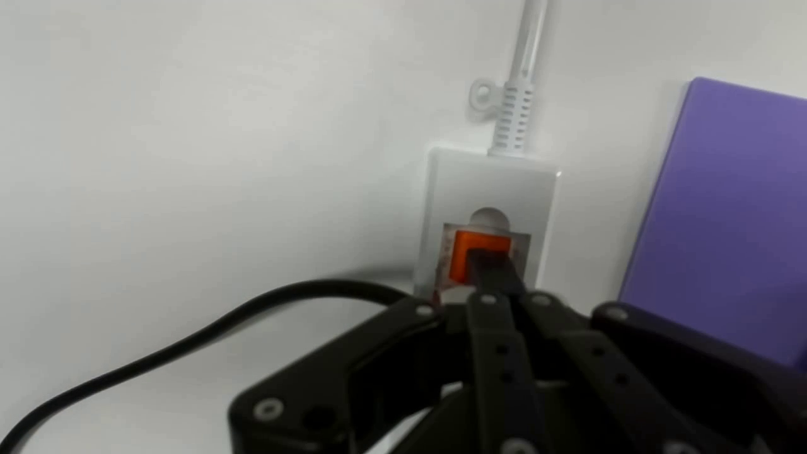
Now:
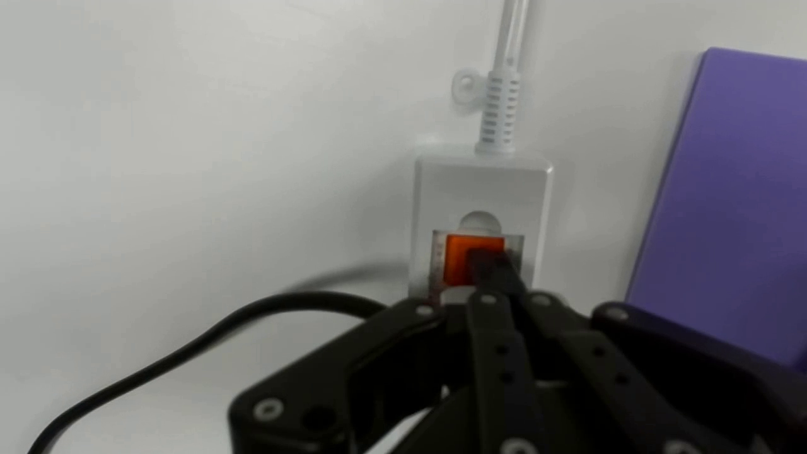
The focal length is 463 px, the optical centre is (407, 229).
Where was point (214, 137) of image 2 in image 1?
[239, 129]
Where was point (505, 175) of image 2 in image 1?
[518, 173]
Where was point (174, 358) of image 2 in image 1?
[172, 350]
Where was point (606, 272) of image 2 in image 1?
[603, 281]
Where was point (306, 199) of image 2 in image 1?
[322, 194]
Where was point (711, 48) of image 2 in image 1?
[697, 77]
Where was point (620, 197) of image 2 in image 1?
[617, 209]
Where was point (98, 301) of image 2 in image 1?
[101, 287]
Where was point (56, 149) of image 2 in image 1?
[80, 132]
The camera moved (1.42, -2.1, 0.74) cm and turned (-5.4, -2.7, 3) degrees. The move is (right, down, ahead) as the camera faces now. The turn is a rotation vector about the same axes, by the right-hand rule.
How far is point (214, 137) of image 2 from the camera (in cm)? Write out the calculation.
Match in image 1: (239, 129)
Lens distortion: small
Corrected for the turn = (239, 129) rotated by (5.4, 2.7, -3) degrees = (253, 93)
Parallax in y = 93 − 137 = -44 px
Pixels from centre = 93 − 229 = -136 px
Depth = (focal length × move down − pixels from centre × move ahead) ÷ parallax = (463 × (-2.1) − (-136) × 0.74) ÷ (-44) = (-972.3 − (-100.64)) ÷ (-44) = -871.66 ÷ (-44) = 19.8 cm
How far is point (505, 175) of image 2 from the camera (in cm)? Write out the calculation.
Match in image 1: (518, 173)
Lens distortion: small
Corrected for the turn = (518, 173) rotated by (5.4, 2.7, -3) degrees = (539, 121)
Parallax in y = 121 − 175 = -54 px
Pixels from centre = 121 − 229 = -108 px
Depth = (focal length × move down − pixels from centre × move ahead) ÷ parallax = (463 × (-2.1) − (-108) × 0.74) ÷ (-54) = (-972.3 − (-79.92)) ÷ (-54) = -892.38 ÷ (-54) = 16.5 cm
